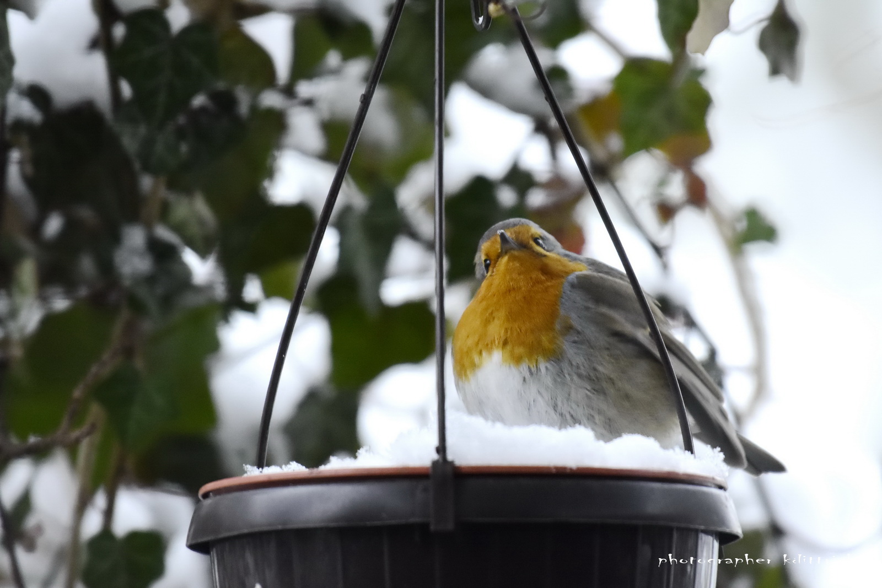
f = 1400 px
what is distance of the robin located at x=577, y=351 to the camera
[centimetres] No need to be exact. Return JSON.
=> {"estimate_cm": 46}
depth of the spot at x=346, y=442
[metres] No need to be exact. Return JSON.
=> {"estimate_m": 0.51}
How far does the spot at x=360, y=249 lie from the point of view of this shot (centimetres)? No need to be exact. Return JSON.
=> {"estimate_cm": 49}
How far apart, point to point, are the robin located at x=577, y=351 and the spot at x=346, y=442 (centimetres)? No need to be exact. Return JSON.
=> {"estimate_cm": 10}
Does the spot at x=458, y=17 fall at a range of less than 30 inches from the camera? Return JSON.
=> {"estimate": true}
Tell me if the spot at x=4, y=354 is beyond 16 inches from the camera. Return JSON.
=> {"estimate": true}
